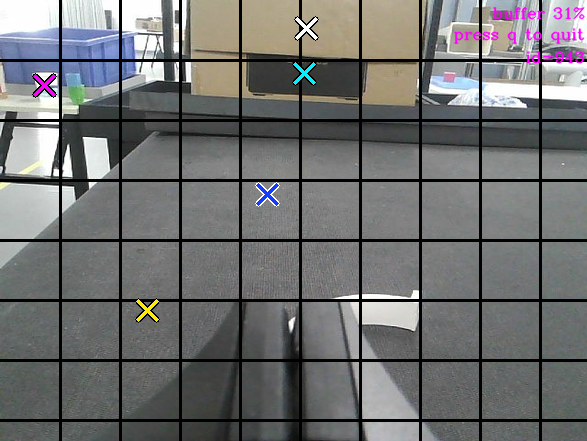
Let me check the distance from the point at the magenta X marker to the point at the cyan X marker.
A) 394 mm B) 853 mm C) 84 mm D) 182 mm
B
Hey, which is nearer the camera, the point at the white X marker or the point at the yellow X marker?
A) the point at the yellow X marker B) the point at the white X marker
A
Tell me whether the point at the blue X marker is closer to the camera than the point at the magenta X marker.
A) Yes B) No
A
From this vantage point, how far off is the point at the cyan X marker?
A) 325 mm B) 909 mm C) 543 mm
B
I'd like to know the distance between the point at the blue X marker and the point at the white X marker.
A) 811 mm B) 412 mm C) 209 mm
B
